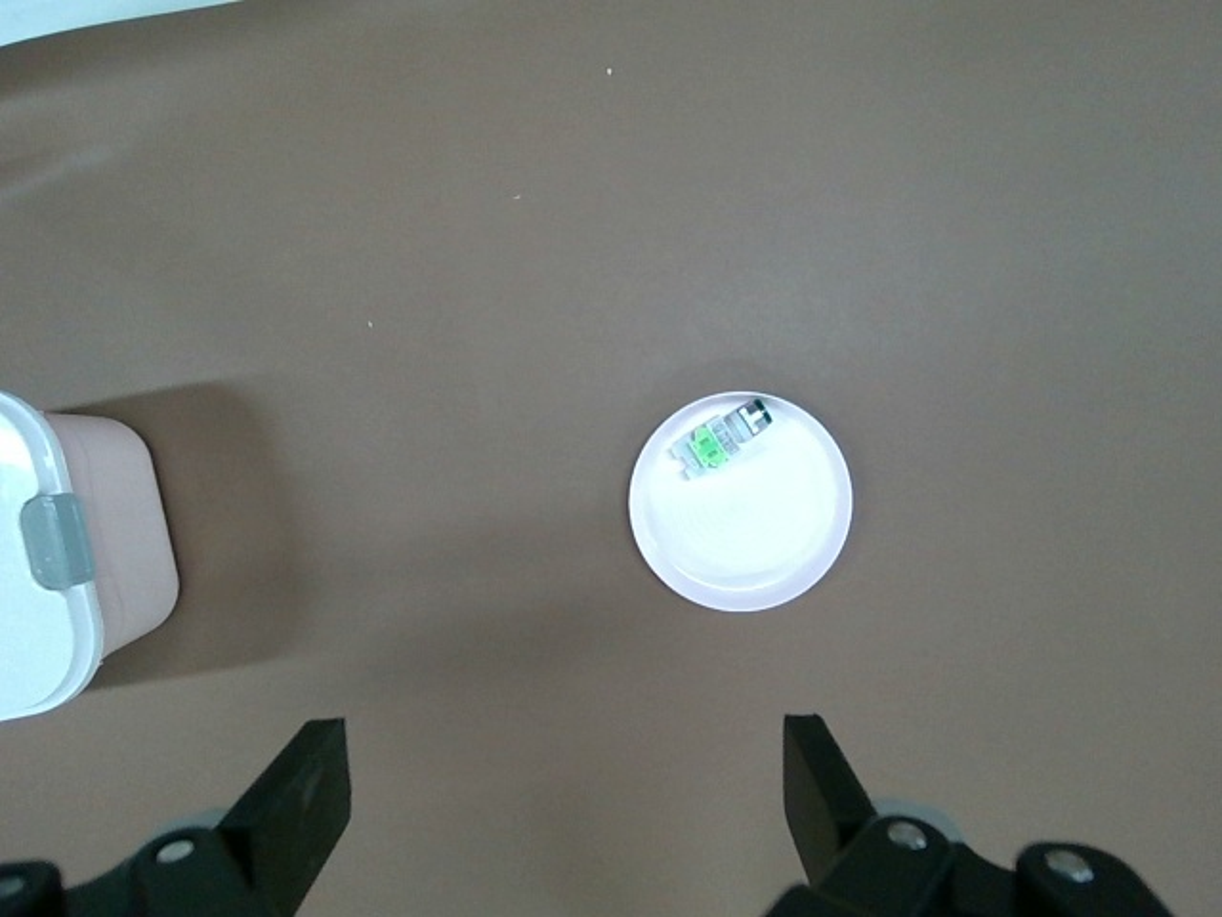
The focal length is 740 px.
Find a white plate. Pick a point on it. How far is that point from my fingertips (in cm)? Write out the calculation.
Where the fingertips would meet: pixel (566, 730), depth ≈ 16.4 cm
White plate: pixel (745, 535), depth ≈ 63.1 cm
Forward = object depth − fingertip depth = 63.1 − 16.4 = 46.7 cm
Right of the fingertips ≈ 12.2 cm
Down from the fingertips ≈ 0.4 cm
Distance = √(forward² + right² + down²) = √(46.7² + 12.2² + 0.4²) = 48.3 cm
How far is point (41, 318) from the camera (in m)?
0.66
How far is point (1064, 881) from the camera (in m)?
0.09
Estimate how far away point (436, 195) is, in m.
0.63
